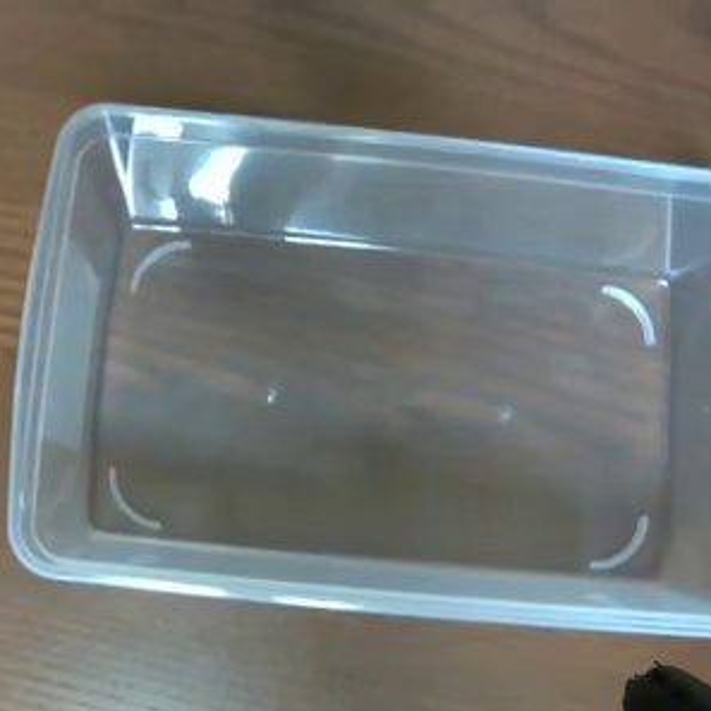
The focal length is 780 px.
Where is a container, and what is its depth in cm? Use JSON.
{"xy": [432, 372], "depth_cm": 40.1}
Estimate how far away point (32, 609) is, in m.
0.380
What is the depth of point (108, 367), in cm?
39.4
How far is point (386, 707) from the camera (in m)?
0.382
